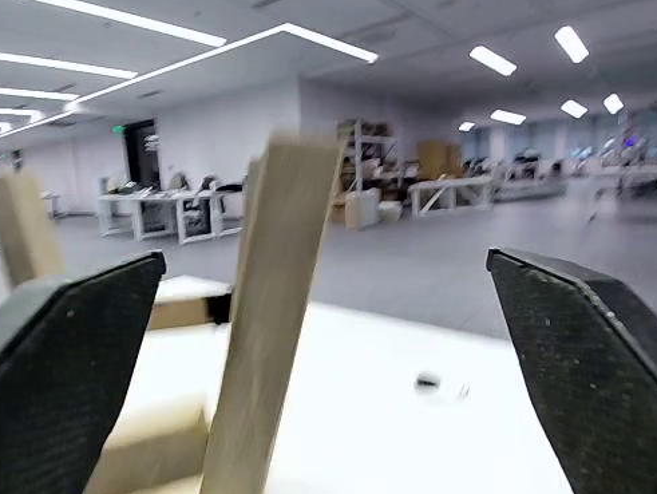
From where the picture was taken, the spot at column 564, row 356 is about 2.8in away.
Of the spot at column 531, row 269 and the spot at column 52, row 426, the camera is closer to the spot at column 52, row 426.
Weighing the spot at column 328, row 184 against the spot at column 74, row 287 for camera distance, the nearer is the spot at column 74, row 287.
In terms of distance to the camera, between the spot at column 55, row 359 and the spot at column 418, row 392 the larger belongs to the spot at column 418, row 392.
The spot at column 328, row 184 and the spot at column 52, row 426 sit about 3.4in from each other.
